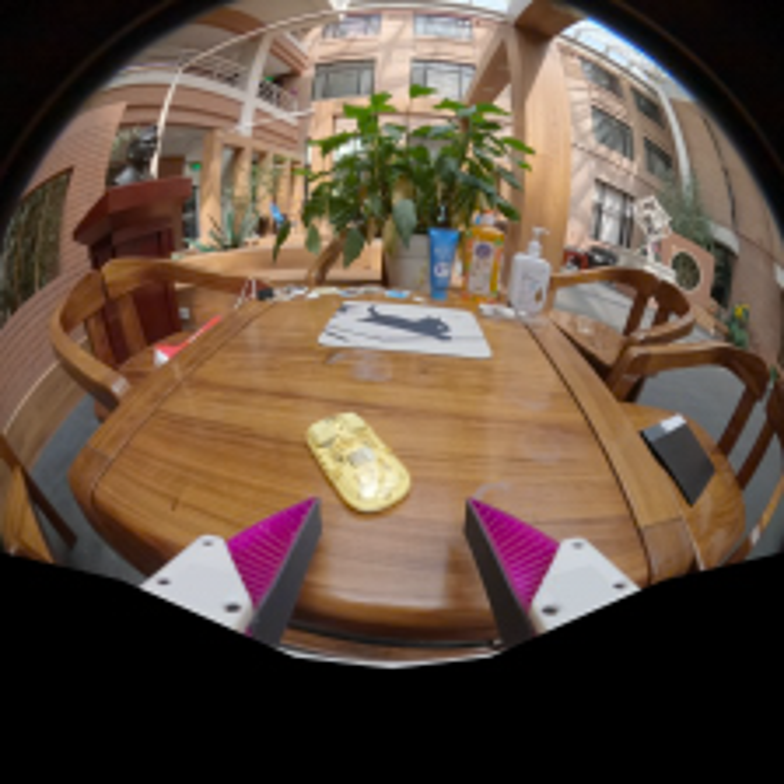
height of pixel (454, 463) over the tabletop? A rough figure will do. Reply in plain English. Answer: Its height is 0 mm.
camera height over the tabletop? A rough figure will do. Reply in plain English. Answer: It's 194 mm up.
